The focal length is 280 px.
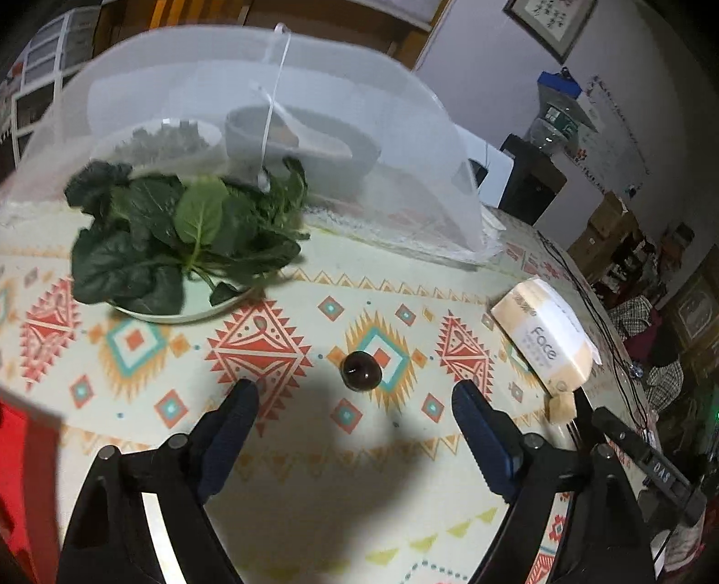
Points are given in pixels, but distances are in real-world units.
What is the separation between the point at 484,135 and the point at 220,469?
5.432ft

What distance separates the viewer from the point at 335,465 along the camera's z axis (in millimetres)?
147

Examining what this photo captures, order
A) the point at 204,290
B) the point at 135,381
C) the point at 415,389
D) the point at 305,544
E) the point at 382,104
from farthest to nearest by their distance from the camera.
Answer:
the point at 382,104 → the point at 415,389 → the point at 204,290 → the point at 135,381 → the point at 305,544

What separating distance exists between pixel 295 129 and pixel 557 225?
2.386 metres

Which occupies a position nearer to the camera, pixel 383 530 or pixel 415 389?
pixel 383 530

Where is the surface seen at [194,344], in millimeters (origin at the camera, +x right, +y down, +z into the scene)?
(-111, 35, 163)

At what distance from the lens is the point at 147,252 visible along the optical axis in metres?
0.137

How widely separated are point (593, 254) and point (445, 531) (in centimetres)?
275.9

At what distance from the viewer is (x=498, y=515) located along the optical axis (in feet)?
0.484

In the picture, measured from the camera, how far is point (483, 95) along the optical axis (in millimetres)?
1053

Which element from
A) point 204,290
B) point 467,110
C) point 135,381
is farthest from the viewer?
point 467,110

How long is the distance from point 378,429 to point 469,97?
58.23 inches

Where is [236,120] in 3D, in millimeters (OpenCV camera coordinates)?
(-138, -197, 253)

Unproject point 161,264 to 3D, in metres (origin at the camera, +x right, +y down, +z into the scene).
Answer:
(-0.129, -0.020, 0.149)

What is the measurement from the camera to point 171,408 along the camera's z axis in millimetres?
130

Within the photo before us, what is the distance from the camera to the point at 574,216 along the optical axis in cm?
181.7

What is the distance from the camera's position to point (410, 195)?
30.6 cm

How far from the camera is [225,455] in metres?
0.072

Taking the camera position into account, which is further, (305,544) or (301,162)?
(301,162)

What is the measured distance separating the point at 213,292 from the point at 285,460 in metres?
0.117

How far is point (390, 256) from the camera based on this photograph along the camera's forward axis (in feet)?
1.008

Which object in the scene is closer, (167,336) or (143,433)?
(143,433)

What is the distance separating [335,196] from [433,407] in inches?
8.57
